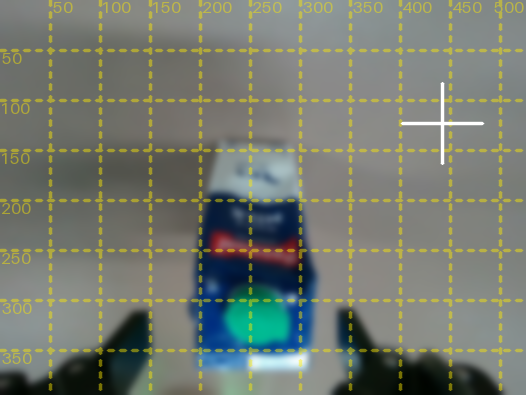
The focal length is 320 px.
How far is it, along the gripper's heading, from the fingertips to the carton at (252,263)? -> 0.6 inches
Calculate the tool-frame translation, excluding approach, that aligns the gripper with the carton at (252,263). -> right by 0.2 inches and up by 0.9 inches
